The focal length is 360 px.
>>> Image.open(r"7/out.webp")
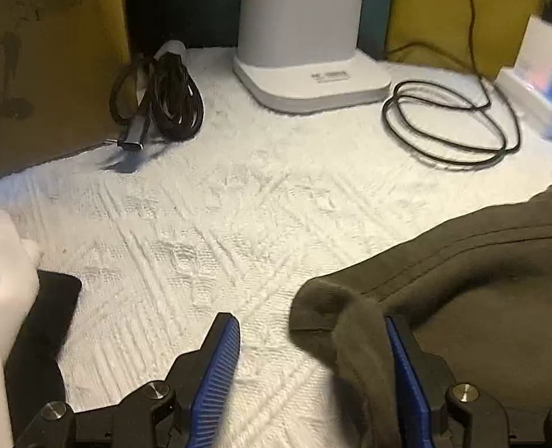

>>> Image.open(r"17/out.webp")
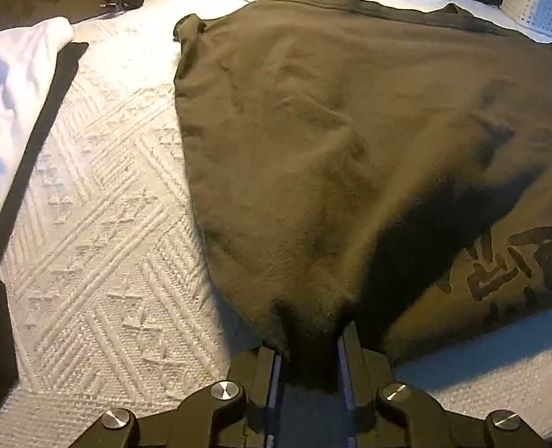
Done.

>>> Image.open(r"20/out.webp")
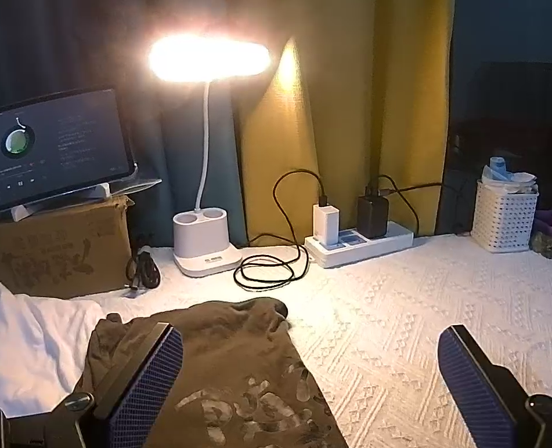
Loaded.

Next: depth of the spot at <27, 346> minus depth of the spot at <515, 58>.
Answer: -29.7 cm.
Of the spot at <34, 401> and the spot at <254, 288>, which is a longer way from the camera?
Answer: The spot at <254, 288>.
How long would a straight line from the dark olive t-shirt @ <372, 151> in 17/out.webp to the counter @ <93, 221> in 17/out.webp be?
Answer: 14.6 cm.
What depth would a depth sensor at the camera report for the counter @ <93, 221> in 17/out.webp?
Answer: 16.4 cm.
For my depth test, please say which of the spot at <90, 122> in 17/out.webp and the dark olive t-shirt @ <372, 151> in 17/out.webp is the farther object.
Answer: The spot at <90, 122> in 17/out.webp.
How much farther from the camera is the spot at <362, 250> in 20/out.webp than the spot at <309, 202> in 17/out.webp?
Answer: 42.6 cm.
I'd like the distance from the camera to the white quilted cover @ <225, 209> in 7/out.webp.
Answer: 16.5 cm.
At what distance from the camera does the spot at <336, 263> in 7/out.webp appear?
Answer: 14.7 cm.
